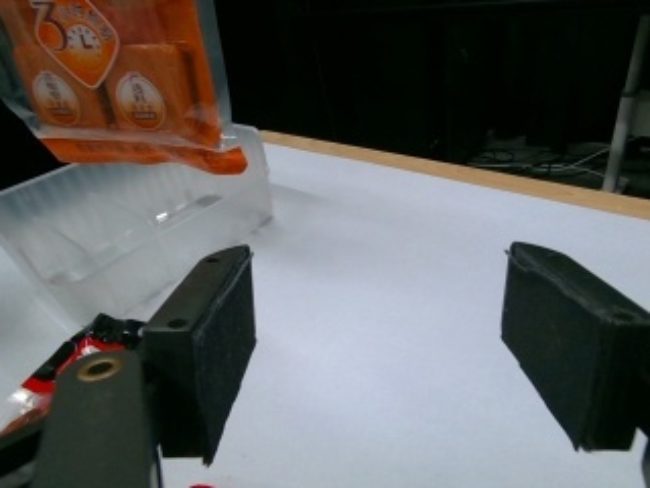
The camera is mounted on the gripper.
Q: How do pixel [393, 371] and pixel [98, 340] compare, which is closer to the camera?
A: pixel [393, 371]
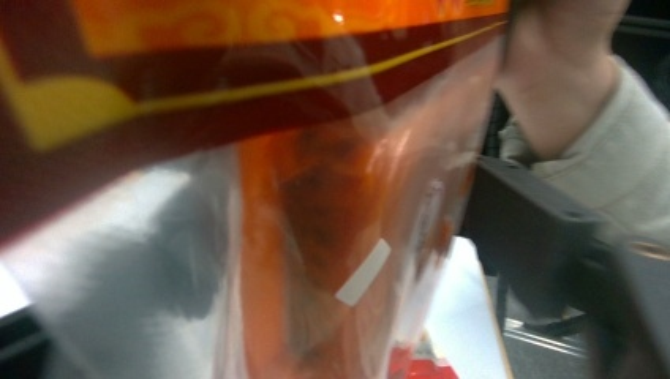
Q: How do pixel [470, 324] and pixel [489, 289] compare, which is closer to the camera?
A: pixel [470, 324]
